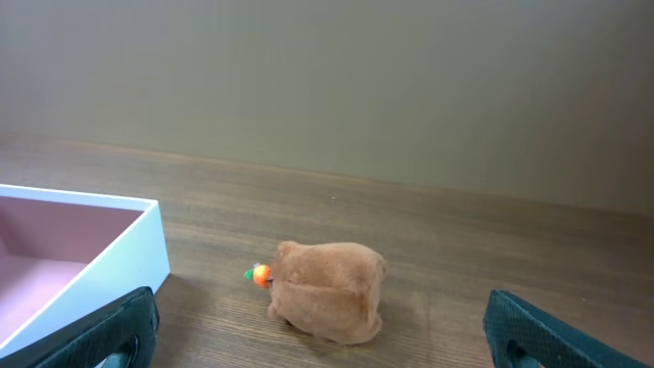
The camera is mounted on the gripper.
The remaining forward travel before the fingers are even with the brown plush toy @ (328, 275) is 14 cm.
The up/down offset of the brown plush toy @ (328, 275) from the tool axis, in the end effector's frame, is 10 cm down.
